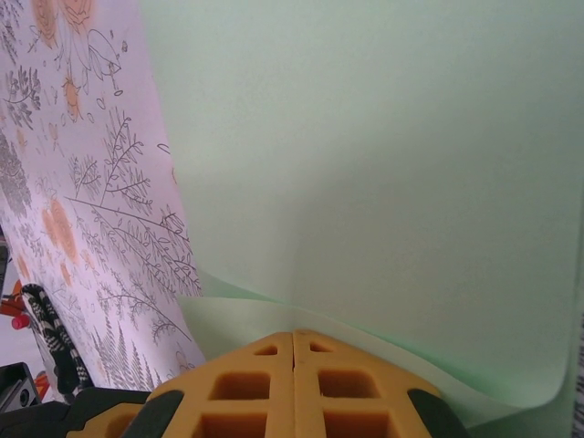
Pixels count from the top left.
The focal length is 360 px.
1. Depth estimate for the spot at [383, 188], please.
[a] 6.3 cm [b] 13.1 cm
[a]
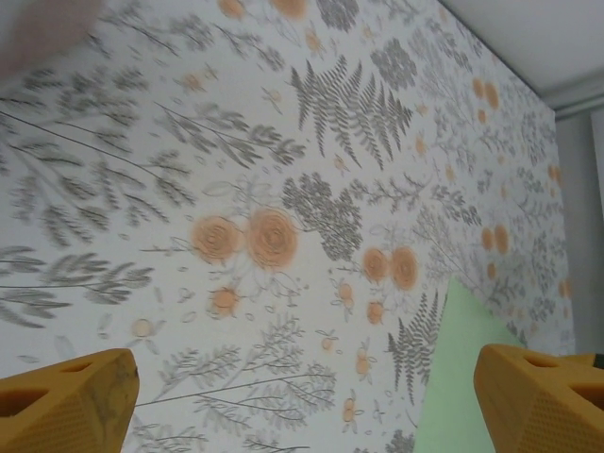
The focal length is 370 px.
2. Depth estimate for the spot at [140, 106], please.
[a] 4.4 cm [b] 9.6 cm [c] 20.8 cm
[c]
